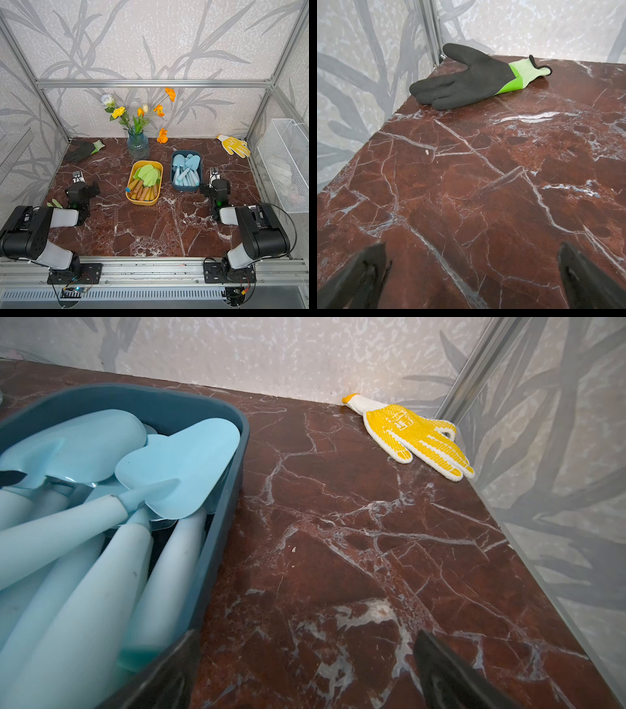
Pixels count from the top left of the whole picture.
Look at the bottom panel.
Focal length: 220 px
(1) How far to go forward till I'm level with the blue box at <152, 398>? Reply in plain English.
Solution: Around 0.176 m forward.
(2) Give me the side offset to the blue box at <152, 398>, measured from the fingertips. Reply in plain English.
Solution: 0.154 m to the left, approximately.
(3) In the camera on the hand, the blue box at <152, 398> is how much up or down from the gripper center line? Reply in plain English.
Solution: Offset is 0.086 m up.
